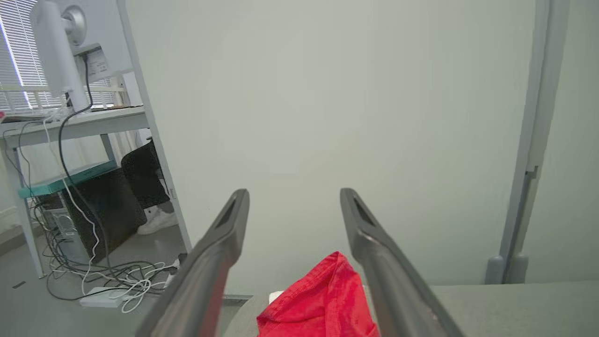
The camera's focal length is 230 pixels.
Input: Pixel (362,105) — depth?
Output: Roughly 567 mm
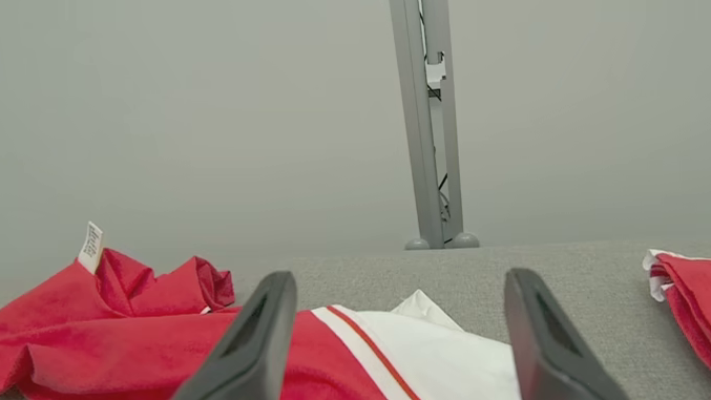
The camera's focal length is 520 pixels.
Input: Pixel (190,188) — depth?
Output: Roughly 803 mm
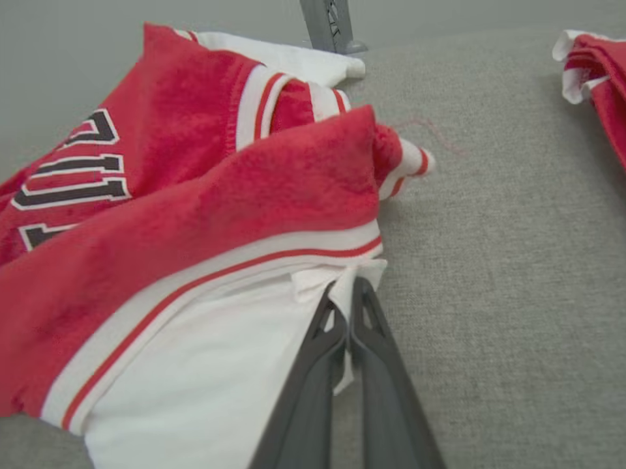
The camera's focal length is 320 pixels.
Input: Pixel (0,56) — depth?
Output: Roughly 587 mm
